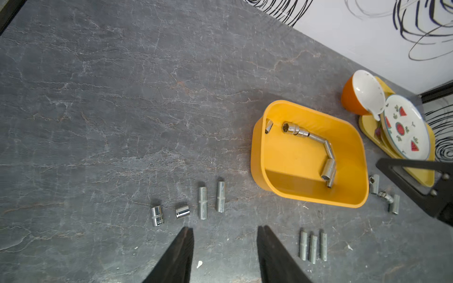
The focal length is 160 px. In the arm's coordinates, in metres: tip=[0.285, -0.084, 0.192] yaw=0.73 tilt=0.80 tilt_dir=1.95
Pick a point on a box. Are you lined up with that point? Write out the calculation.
Box: pixel (294, 159)
Spot straight below the gripper: (188, 205)
Error right in the picture ≈ 0.223 m
Error up in the picture ≈ 0.083 m
Picture right, in the arm's axes = (cos(yaw), sin(yaw)) = (cos(0.73), sin(0.73)) = (0.745, 0.667)
Picture up, in the arm's axes = (-sin(yaw), cos(yaw)) = (-0.667, 0.745)
Move = error right * picture right + error up * picture up = 0.223 * (0.745, 0.667) + 0.083 * (-0.667, 0.745) = (0.111, 0.211) m
Target = tip + move = (0.285, -0.084) + (0.111, 0.211) = (0.396, 0.127) m
Length of the move = sqrt(0.111^2 + 0.211^2) = 0.238 m
Lined up (within 0.02 m)? 0.238 >= 0.02, so no
